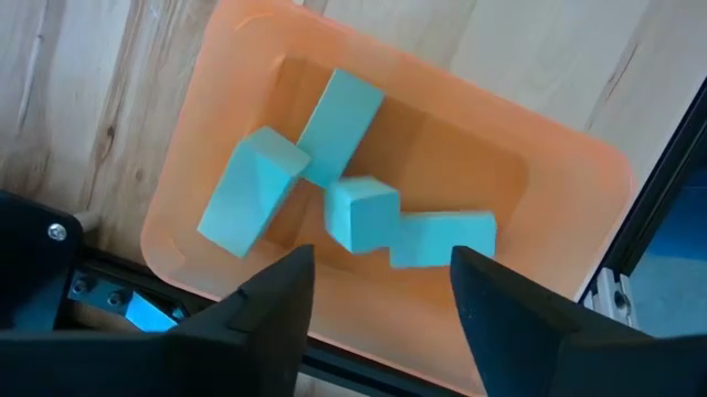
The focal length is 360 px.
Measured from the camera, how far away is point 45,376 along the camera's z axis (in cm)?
3.5

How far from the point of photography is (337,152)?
0.195 metres

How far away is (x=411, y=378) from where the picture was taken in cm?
19.6

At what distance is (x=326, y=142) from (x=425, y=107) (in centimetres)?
6.3

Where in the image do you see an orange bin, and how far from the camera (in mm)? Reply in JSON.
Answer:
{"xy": [210, 165], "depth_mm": 214}

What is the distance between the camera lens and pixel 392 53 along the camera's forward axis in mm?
203

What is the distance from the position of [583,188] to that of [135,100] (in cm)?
27.5

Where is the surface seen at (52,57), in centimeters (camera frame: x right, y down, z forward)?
(-17.3, -8.2, 20.1)

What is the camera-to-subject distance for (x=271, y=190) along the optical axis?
0.169 meters

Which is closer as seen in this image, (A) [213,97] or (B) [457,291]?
(B) [457,291]

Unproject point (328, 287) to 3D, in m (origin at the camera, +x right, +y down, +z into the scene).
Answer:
(-0.016, 0.051, 0.214)

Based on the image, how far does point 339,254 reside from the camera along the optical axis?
0.225 m

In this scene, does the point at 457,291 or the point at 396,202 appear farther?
the point at 396,202

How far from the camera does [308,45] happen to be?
20.1 centimetres

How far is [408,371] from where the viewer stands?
0.194m

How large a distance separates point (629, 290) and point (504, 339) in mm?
214

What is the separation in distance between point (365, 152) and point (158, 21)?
0.450 ft

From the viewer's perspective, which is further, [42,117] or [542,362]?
[42,117]
